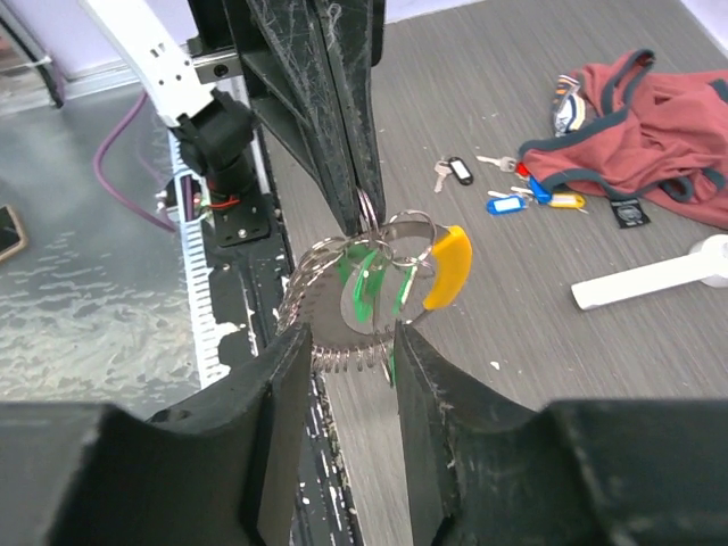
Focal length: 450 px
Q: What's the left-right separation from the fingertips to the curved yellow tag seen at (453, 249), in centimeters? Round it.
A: right 4
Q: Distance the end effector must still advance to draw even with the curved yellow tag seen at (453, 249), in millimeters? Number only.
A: 48
